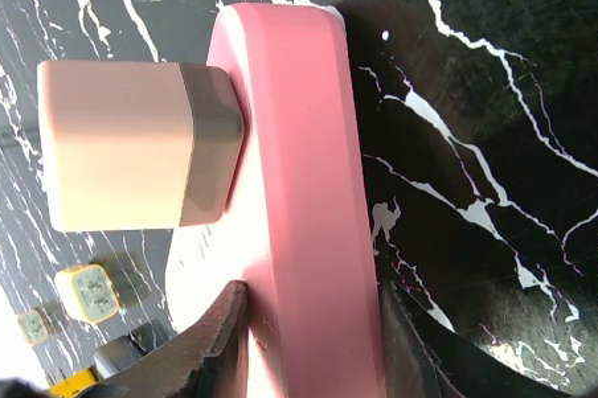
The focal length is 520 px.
[request] What sign is the plug's horizontal offset from centre if leftward counts as positive, positive or negative?
[reply] Positive
[request] Sweeping the plug farther from the socket: fingers go on which side of the plug, right or left, in the camera view?
[reply] Right
